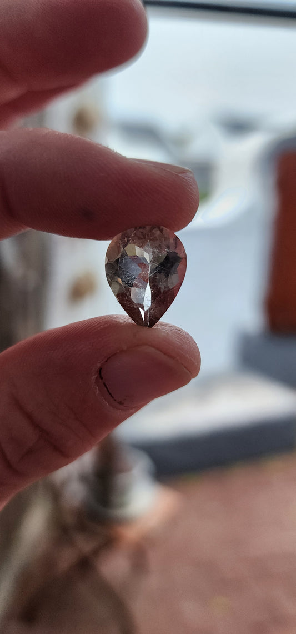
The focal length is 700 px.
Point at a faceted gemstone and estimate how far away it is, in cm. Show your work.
Position in the image: (146, 272)
Edge pixels: (143, 325), (148, 226)
Span in the image = √((148 − 143)² + (325 − 226)²) = 99 px
Physical span ≈ 1.8 cm
Depth = focal length × physical span ÷ span in the image = 700 × 1.8 ÷ 99 = 12.7 cm
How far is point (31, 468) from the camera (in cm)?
12.6
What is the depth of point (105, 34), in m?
0.131
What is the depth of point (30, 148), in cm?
11.9
